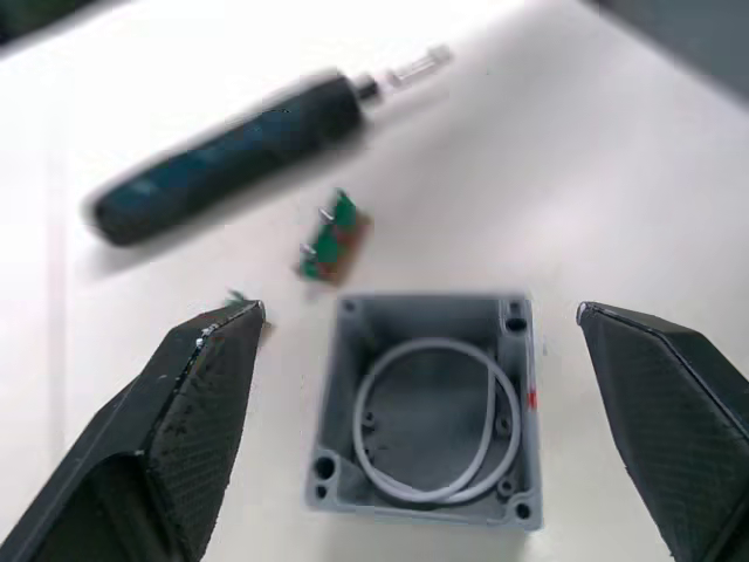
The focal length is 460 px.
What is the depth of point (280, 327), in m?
0.210
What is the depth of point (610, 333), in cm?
8.9
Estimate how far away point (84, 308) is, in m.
0.248
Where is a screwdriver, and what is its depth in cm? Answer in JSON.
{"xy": [155, 199], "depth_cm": 25.2}
